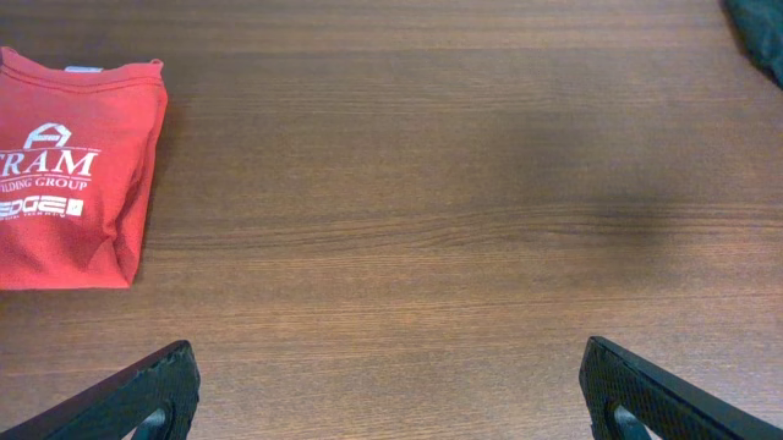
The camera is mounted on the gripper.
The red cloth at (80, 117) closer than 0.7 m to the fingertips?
yes

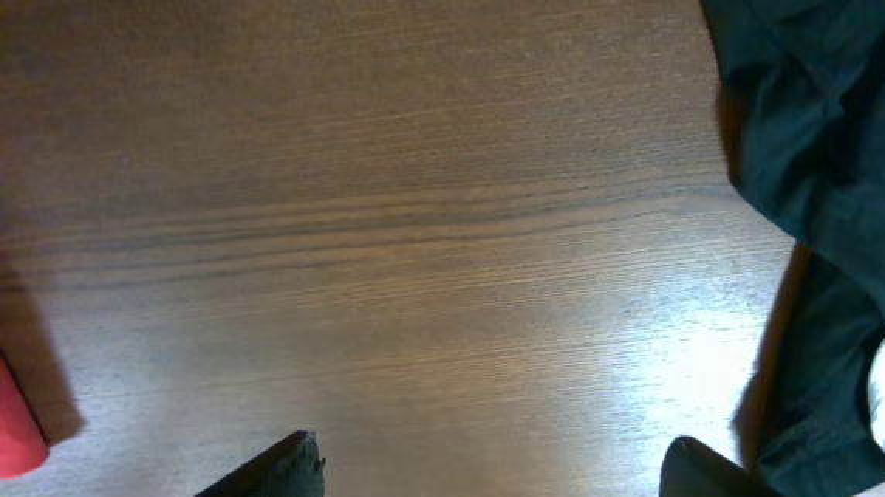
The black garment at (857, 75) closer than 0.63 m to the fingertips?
yes

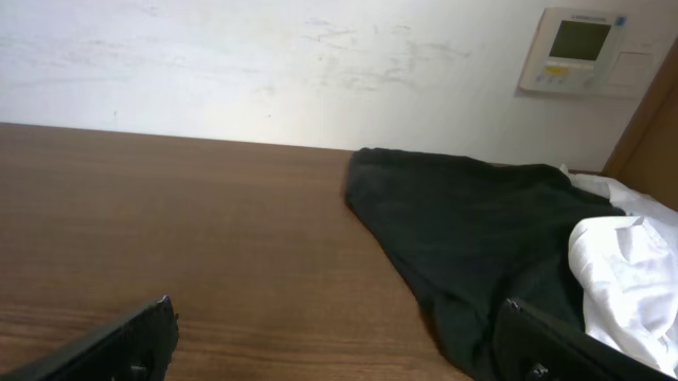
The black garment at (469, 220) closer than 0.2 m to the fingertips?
no

